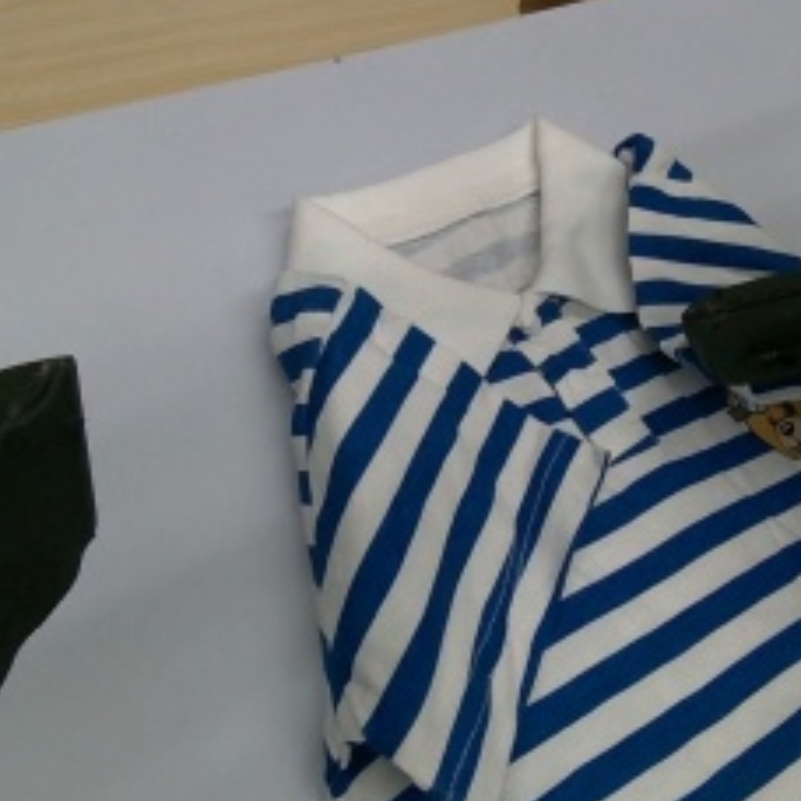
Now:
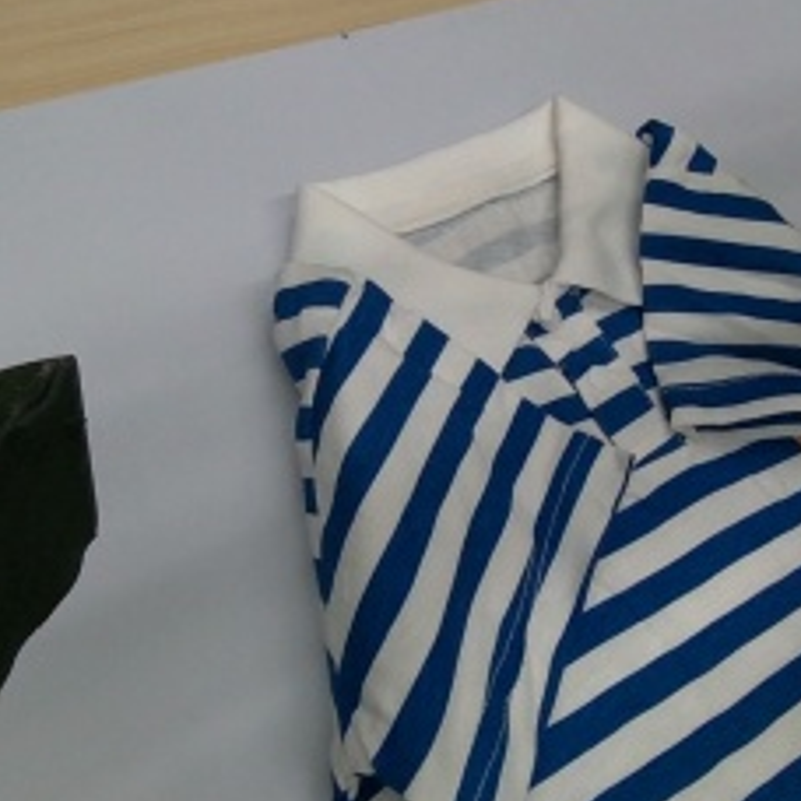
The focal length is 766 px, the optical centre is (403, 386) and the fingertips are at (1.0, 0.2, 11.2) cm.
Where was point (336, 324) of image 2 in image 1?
[329, 327]
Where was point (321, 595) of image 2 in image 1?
[314, 580]
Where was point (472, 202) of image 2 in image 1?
[457, 216]
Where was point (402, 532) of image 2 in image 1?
[390, 520]
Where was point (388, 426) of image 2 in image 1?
[378, 423]
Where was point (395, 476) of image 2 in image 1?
[384, 468]
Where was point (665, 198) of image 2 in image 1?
[649, 202]
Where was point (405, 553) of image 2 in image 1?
[394, 540]
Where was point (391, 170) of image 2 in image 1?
[382, 185]
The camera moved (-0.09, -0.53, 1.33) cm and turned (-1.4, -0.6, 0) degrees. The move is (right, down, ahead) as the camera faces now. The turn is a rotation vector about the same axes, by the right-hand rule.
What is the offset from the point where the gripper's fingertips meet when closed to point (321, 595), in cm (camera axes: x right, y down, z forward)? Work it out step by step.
In image 1: (314, 580)
Lens distortion: small
With the camera's turn undone = (314, 580) rotated by (1.4, 0.6, 0) degrees = (323, 560)
Disparity in y = 560 - 595 = -35 px
Pixels from centre = 560 - 386 = 174 px
Depth = (focal length * move down - pixels from centre * move ahead) / disparity = (766 * (-0.53) - 174 * 1.33) / (-35) = (-405.98 - 231.42) / (-35) = -637.4 / (-35) = 18.2 cm
Right of the camera = (x - centre x) * depth / focal length = (321 - 403) * 18.2 / 766 = -1.9 cm
Down from the camera = (y - centre y) * depth / focal length = (595 - 386) * 18.2 / 766 = 5.0 cm
Offset = (right, down, depth) - fingertips = (-1.9, 5.0, 18.2) - (1.0, 0.2, 11.2) = (-2.9, 4.8, 7.0) cm
Would closing now pinch that exact spot? no
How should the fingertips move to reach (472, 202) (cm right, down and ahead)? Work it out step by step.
In image 1: (457, 216)
Lens distortion: small
With the camera's turn undone = (457, 216) rotated by (1.4, 0.6, 0) degrees = (465, 196)
Disparity in x = 465 - 472 = -7 px, too small to triangulate
Depth: about 25.3 cm
Right of the camera = (x - centre x) * depth / focal length = (472 - 403) * 25.3 / 766 = 2.3 cm
Down from the camera = (y - centre y) * depth / focal length = (202 - 386) * 25.3 / 766 = -6.1 cm
Offset = (right, down, depth) - fingertips = (2.3, -6.1, 25.3) - (1.0, 0.2, 11.2) = (1.3, -6.3, 14.1) cm
Would closing now pinch that exact spot? no
